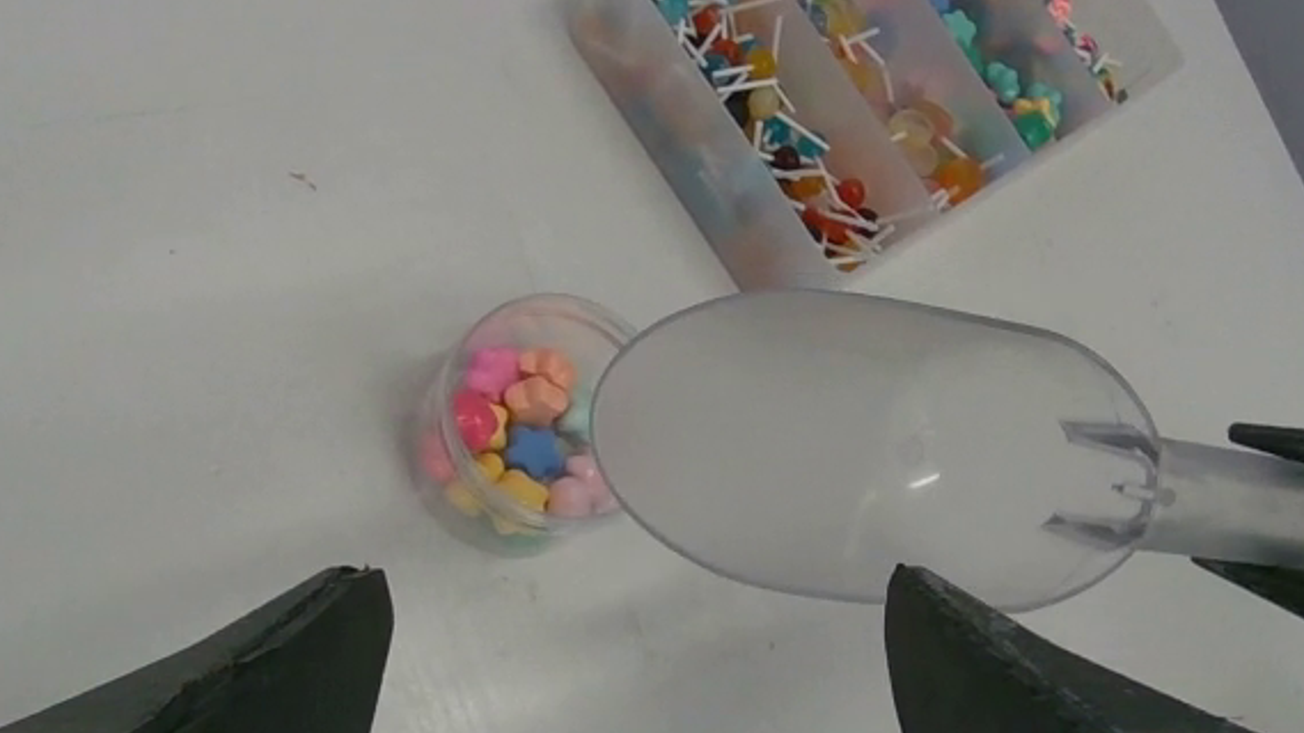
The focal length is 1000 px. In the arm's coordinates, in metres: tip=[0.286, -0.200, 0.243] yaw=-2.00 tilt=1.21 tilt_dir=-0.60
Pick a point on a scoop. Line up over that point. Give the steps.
Scoop: at (846, 436)
Spot straight below the gripper: (375, 689)
Gap right in the picture ≈ 0.047 m
Gap up in the picture ≈ 0.034 m
Picture right, in the arm's axes = (cos(yaw), sin(yaw)) = (cos(-2.00), sin(-2.00)) = (-0.416, -0.909)
Picture up, in the arm's axes = (-sin(yaw), cos(yaw)) = (0.909, -0.416)
Move = gap right * picture right + gap up * picture up = 0.047 * (-0.416, -0.909) + 0.034 * (0.909, -0.416) = (0.011, -0.057) m
New position = tip + move = (0.286, -0.200) + (0.011, -0.057) = (0.297, -0.257) m
Length of the move = sqrt(0.011^2 + (-0.057)^2) = 0.058 m
Lined up already (within 0.02 m)? 0.058 >= 0.02, so no
